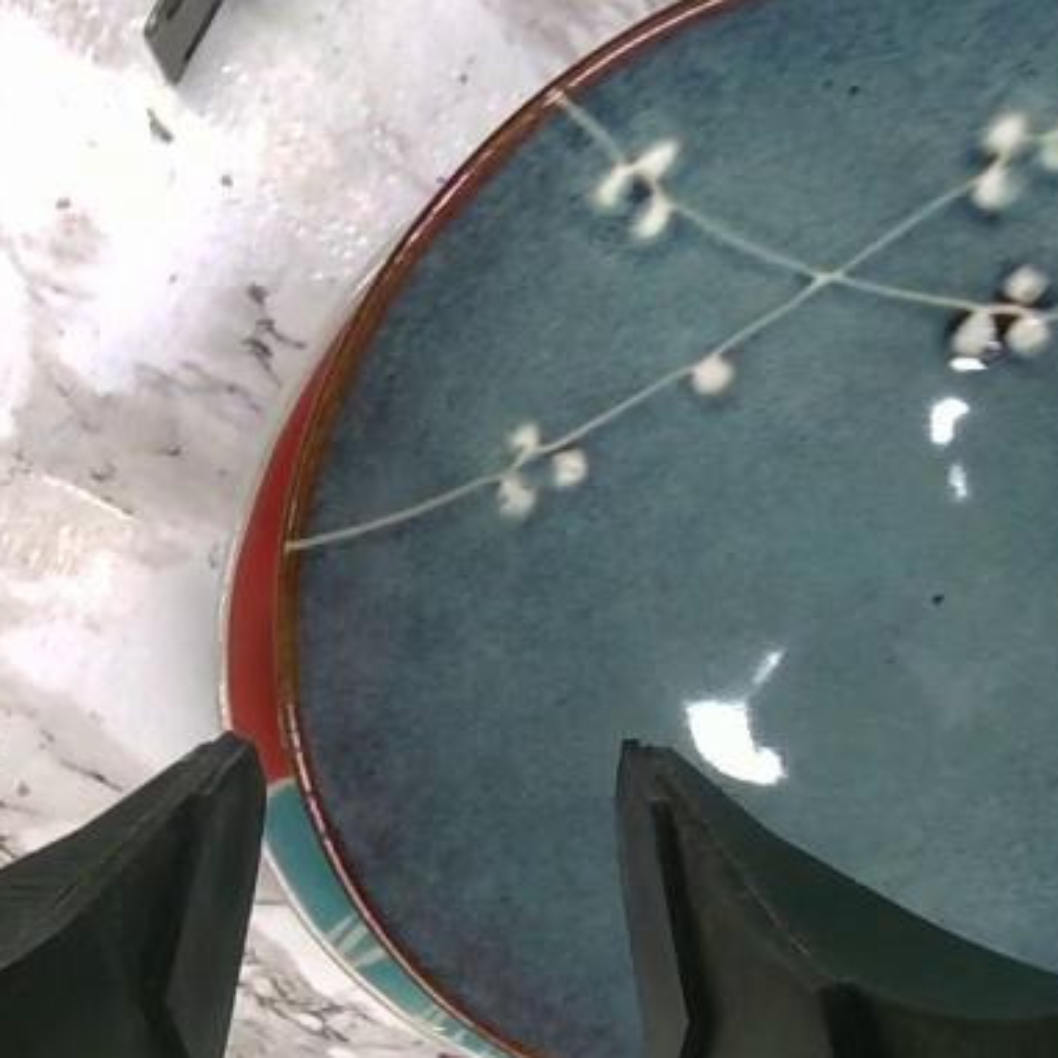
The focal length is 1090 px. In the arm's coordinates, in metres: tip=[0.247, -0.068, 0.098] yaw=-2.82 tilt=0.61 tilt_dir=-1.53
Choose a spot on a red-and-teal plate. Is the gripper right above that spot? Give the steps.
Red-and-teal plate: at (259, 709)
Where the gripper would land: (403, 678)
Gap right in the image ~ -0.024 m
Gap up in the image ~ -0.007 m
Image right, in the arm's axes = (cos(yaw), sin(yaw)) = (cos(-2.82), sin(-2.82)) = (-0.949, -0.316)
Image up, in the arm's axes = (-sin(yaw), cos(yaw)) = (0.316, -0.949)
Move = gap right * image right + gap up * image up = -0.024 * (-0.949, -0.316) + (-0.007) * (0.316, -0.949) = (0.021, 0.014) m
Target = tip + move = (0.247, -0.068) + (0.021, 0.014) = (0.268, -0.054) m
Length of the move = sqrt(0.021**2 + 0.014**2) = 0.025 m
Lined up (within 0.02 m)? 0.025 >= 0.02, so no
